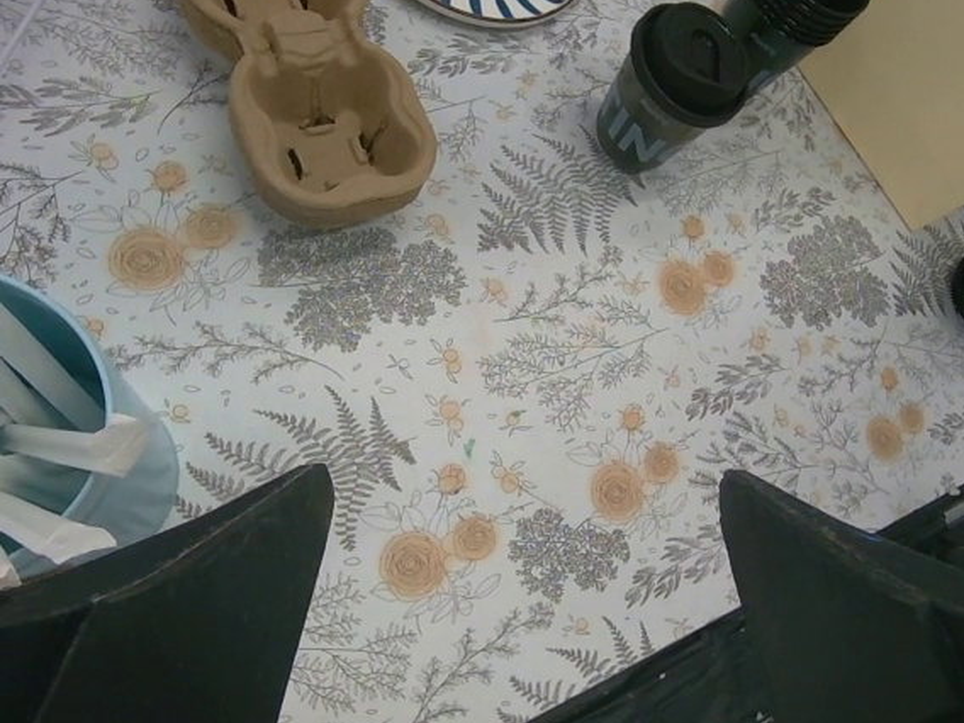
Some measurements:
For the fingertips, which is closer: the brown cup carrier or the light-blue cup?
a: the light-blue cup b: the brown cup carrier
a
